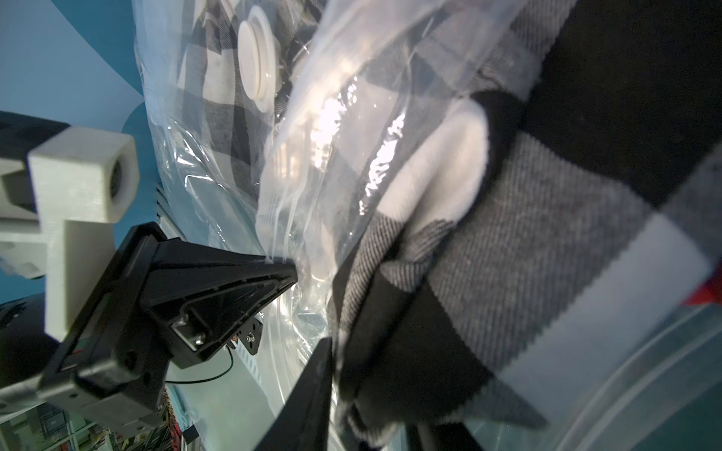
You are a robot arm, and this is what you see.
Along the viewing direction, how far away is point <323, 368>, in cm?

about 8.0 centimetres

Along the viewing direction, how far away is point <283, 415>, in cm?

about 6.5 centimetres

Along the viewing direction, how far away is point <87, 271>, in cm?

about 11.9 centimetres

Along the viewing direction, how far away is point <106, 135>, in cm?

about 10.5 centimetres

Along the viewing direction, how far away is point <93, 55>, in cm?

about 41.5 centimetres

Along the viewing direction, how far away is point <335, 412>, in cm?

about 8.2 centimetres

